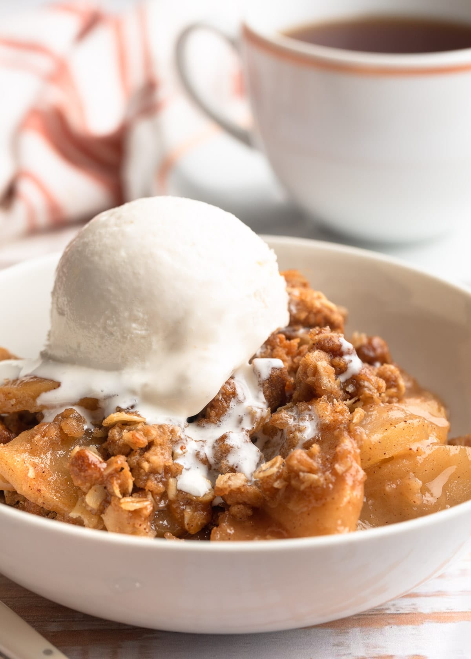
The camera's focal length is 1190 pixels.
Would the coffee cup handle seen at (x=192, y=87) be farther from the viewpoint than the scoop of vanilla ice cream seen at (x=167, y=300)? Return a boolean.
True
farther from camera: the surface at (x=310, y=117) than the surface at (x=10, y=419)? Return a boolean.
True
What's the as-the-crow-flies distance from the coffee cup handle seen at (x=192, y=87) to the scoop of vanilla ice cream seen at (x=167, y=300)? No need to be exact.
8 inches.
Tell me how far into the scene the surface at (x=424, y=553) sits, measured from the camera. No need to be exact.
9 inches.
